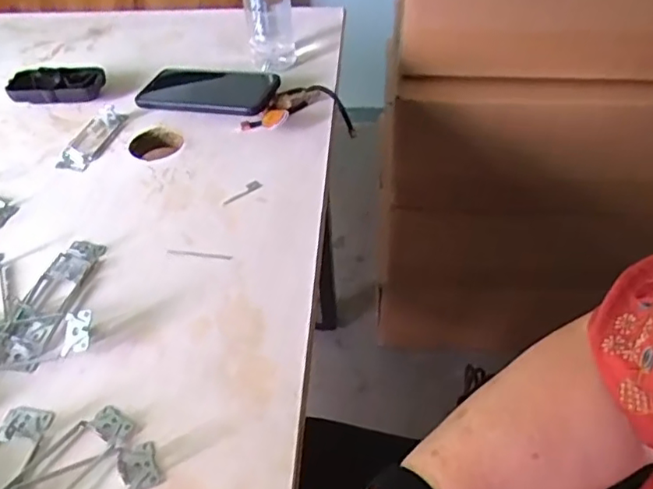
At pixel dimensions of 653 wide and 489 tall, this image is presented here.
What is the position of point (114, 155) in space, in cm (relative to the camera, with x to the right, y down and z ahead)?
(-22.7, -9.6, 62.6)

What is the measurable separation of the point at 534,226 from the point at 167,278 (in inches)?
24.36

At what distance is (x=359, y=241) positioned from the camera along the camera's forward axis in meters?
1.338

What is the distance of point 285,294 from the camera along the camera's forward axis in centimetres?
48.0

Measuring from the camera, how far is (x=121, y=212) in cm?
56.4

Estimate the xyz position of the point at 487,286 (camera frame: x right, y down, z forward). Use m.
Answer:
(0.281, 0.073, 1.017)

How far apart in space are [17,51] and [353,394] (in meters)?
0.822

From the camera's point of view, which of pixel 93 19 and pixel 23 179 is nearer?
pixel 23 179

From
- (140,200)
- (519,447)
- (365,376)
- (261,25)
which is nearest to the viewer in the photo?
(519,447)

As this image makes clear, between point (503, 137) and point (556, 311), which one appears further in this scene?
point (556, 311)

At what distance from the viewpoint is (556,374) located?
352mm

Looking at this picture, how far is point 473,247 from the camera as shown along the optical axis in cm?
93.8

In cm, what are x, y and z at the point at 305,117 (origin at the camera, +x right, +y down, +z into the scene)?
(-2.3, -14.1, 64.3)

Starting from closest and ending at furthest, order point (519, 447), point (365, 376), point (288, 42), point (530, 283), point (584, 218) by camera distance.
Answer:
1. point (519, 447)
2. point (288, 42)
3. point (584, 218)
4. point (530, 283)
5. point (365, 376)

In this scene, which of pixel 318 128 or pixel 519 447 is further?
pixel 318 128

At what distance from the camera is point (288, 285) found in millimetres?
489

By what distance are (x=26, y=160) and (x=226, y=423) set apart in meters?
0.396

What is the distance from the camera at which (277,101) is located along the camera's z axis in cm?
66.2

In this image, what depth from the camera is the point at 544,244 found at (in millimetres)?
943

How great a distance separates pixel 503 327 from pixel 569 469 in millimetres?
784

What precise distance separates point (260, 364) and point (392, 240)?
0.527m

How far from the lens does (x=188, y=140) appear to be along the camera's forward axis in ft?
2.093

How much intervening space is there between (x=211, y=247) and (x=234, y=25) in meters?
0.408
